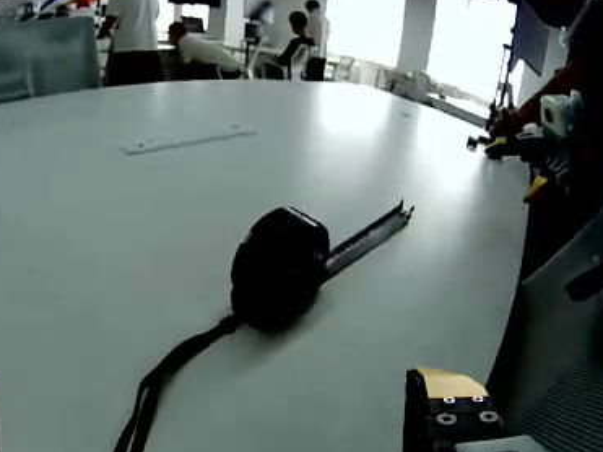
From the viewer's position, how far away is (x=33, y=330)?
19.9 cm

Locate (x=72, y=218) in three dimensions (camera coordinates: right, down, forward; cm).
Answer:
(-25.7, -0.6, 32.8)

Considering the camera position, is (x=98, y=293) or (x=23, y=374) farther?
(x=98, y=293)

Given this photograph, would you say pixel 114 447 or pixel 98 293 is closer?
pixel 114 447

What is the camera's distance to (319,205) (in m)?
0.48

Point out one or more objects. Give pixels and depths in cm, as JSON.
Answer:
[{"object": "case", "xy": [280, 267], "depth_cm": 24.9}]

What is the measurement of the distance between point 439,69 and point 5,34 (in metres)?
5.51

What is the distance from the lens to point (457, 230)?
20.37 inches

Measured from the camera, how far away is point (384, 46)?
525.3cm

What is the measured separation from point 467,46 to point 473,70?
399 millimetres

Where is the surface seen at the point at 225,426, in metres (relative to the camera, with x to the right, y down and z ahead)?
(-0.042, 0.131, 0.193)

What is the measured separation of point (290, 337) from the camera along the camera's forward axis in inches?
10.76

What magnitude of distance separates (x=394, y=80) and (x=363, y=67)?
666mm

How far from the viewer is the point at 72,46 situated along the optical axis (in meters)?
0.86

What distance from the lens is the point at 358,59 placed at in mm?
5547

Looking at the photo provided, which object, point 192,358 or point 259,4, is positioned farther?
point 259,4

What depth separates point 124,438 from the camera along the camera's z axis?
0.526 ft

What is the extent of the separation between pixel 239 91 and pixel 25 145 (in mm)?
768
